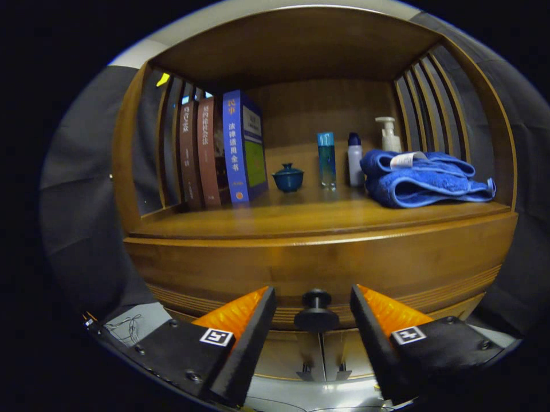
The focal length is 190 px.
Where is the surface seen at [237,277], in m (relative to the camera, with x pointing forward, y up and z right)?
(0.160, -0.075, -0.037)

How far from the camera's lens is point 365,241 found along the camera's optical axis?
127mm

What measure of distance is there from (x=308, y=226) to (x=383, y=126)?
0.358 metres

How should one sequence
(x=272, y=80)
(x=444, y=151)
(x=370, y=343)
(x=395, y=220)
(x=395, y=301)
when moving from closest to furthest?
(x=370, y=343)
(x=395, y=301)
(x=395, y=220)
(x=444, y=151)
(x=272, y=80)

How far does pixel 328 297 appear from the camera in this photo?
0.451 feet

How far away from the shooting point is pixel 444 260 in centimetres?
11.1

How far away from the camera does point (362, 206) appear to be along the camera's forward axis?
0.663ft

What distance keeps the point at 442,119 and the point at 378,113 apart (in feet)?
0.695

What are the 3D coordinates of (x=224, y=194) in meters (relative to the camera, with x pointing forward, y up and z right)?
(0.380, 0.027, -0.106)

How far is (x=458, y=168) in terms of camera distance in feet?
0.503

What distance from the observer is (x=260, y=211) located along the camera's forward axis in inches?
9.90

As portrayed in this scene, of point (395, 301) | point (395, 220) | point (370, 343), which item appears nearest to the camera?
point (370, 343)

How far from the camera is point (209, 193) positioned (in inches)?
14.55

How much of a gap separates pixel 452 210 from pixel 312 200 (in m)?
0.194

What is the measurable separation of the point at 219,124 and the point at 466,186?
1.449 feet

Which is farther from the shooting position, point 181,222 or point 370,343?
point 181,222

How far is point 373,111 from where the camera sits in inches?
15.63

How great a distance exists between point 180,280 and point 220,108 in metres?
0.368

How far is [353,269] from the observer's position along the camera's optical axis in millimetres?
133

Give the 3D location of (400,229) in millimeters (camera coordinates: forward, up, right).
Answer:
(127, -22, 102)

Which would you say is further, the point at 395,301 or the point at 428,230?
the point at 428,230

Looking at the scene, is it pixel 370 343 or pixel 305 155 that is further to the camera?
pixel 305 155

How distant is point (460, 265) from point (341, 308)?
0.133 m
